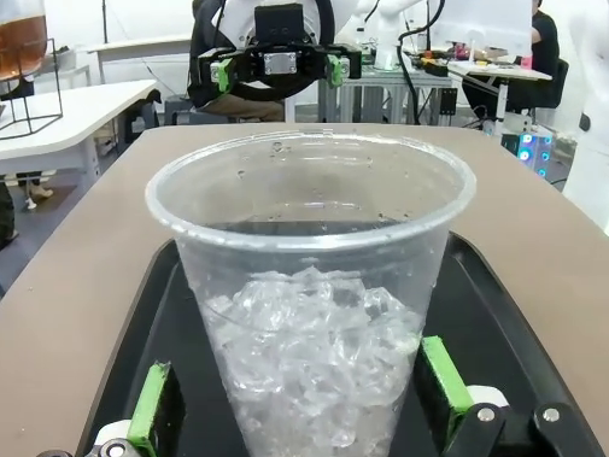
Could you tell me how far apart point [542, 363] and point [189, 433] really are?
8.7 inches.
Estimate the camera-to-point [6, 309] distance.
11.2 inches.
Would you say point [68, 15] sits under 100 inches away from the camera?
No.
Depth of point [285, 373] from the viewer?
4.2 inches.
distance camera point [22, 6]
23.6 inches.
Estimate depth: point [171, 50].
126.1 inches.
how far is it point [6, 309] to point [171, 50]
133.3 inches.
